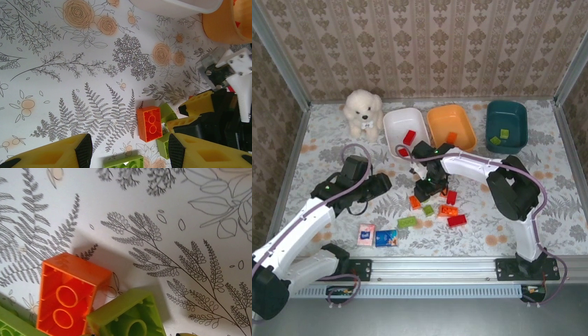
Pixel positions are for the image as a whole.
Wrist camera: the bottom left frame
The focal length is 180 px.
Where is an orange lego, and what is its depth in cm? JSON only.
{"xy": [71, 296], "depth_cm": 9.9}
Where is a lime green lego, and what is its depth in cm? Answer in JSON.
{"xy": [128, 331], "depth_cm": 8.7}
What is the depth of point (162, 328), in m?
0.10
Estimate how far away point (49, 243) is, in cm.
11.3
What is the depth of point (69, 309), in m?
0.10
